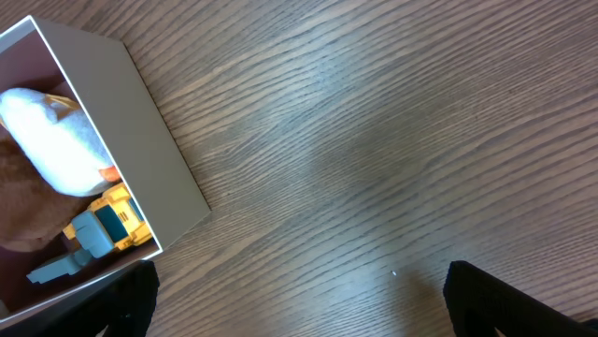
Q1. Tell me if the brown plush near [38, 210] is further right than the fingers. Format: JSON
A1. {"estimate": false}

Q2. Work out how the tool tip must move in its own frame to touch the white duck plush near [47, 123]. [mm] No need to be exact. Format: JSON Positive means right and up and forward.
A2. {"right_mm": -209, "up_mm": 1, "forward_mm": 170}

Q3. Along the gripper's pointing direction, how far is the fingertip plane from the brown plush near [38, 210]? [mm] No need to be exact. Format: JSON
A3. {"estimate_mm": 153}

